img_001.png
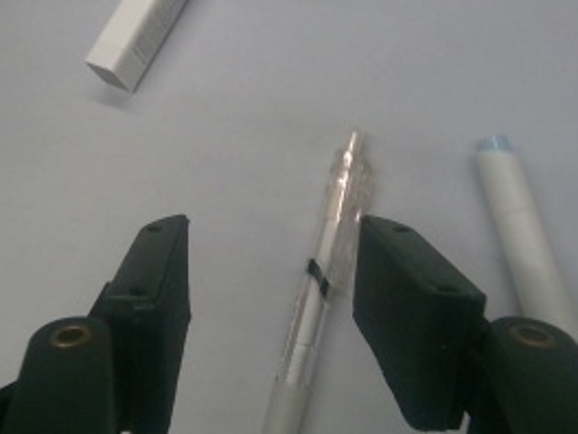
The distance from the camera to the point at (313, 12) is 217 mm.
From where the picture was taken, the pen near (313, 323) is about 166 mm away.
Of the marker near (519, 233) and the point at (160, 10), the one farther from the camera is the point at (160, 10).
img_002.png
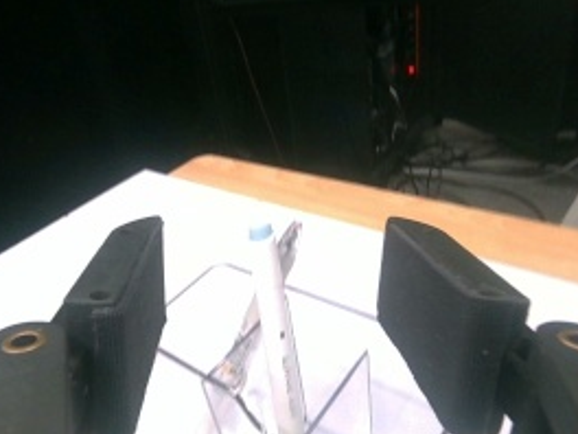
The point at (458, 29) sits 1754 mm from the camera.
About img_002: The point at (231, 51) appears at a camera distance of 1358 mm.
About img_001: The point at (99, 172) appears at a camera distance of 210 mm.
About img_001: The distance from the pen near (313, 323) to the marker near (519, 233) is 71 mm.
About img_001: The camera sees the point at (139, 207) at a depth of 200 mm.
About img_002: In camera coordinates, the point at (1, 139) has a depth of 978 mm.
